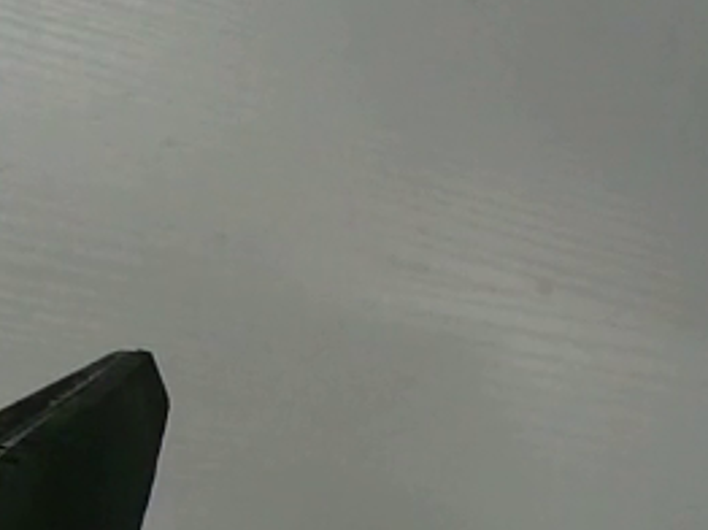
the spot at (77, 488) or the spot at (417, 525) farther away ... The spot at (417, 525)
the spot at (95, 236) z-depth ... 300mm
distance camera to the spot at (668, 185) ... 307mm
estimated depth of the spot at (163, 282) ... 300mm
